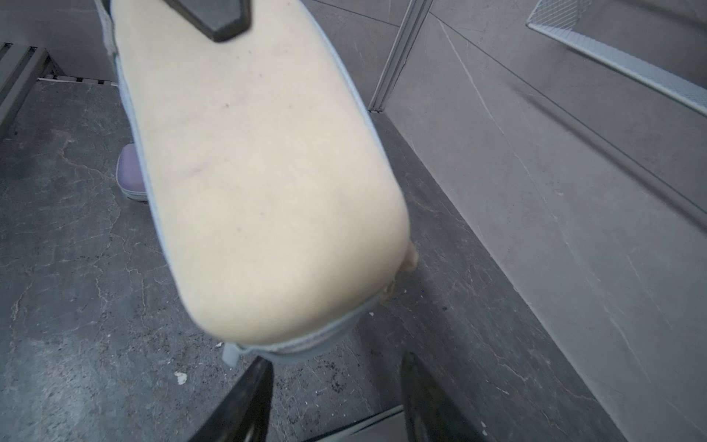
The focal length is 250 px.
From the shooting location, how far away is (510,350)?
14.17 inches

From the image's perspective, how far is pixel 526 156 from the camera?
0.430 metres

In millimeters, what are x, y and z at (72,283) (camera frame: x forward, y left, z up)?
(251, 272, -58)

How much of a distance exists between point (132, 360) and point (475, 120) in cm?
62.6

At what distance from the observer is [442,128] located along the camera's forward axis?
1.865 feet

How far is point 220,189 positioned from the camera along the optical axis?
0.073 m

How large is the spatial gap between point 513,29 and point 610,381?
0.543 meters

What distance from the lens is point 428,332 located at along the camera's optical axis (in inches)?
13.29

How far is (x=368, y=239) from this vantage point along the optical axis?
6.6cm

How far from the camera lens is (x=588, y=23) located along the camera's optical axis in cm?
35.0

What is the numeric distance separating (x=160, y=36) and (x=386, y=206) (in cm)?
10.8

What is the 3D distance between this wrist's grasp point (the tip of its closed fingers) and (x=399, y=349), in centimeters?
24.9

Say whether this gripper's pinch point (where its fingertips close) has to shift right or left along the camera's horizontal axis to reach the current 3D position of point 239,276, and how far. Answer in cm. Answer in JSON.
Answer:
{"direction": "left", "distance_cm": 2.6}

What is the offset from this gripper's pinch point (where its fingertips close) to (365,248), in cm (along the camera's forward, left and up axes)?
(-3.0, -0.6, 4.4)

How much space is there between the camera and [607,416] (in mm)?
345

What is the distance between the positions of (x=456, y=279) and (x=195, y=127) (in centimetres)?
42.3

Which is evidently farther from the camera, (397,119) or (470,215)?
(397,119)

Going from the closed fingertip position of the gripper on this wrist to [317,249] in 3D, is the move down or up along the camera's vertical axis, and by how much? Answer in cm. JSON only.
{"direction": "up", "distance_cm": 4.4}

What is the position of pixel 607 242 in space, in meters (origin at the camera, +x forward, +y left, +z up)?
(0.351, -0.380, -0.028)

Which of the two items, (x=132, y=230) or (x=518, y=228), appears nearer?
(x=132, y=230)

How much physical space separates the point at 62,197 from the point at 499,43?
70.5cm

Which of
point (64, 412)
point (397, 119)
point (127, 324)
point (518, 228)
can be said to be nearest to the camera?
point (64, 412)

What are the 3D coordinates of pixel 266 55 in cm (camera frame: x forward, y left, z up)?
(9.5, 2.8, 5.9)

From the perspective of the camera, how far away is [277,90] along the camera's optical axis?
8.8cm

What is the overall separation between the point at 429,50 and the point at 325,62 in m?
0.629

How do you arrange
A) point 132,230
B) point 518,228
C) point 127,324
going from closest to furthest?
1. point 127,324
2. point 132,230
3. point 518,228
